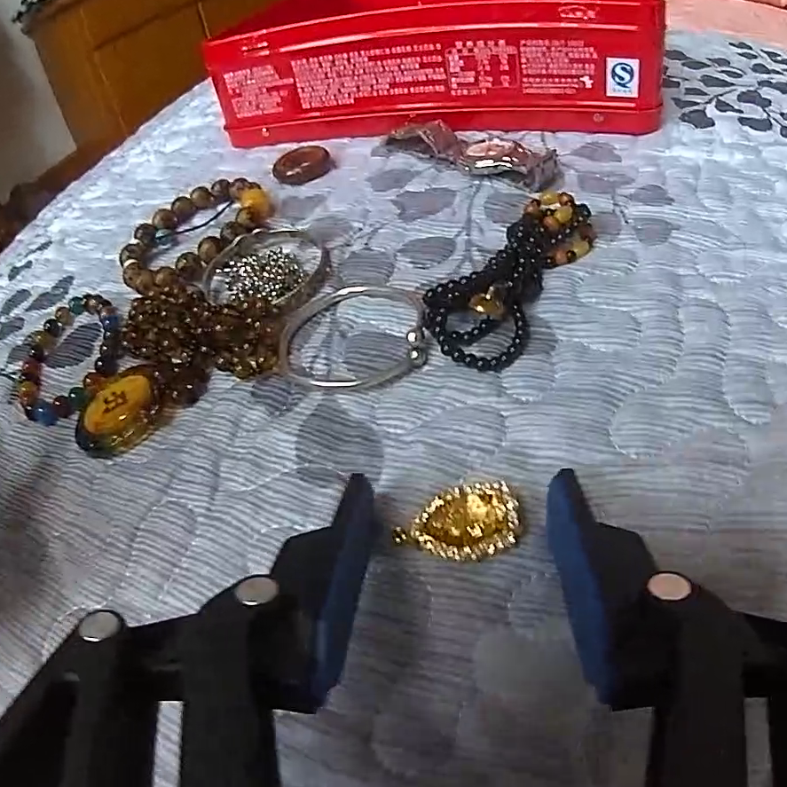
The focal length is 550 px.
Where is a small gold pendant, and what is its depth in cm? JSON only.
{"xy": [461, 523], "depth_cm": 12.2}
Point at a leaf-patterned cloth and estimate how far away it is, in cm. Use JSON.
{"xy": [727, 408], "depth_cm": 13.6}
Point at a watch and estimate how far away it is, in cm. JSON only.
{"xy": [488, 155], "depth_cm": 23.1}
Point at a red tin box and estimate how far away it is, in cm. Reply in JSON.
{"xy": [444, 44], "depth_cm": 23.2}
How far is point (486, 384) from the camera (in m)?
0.153
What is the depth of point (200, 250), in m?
0.200
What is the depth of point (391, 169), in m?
0.248
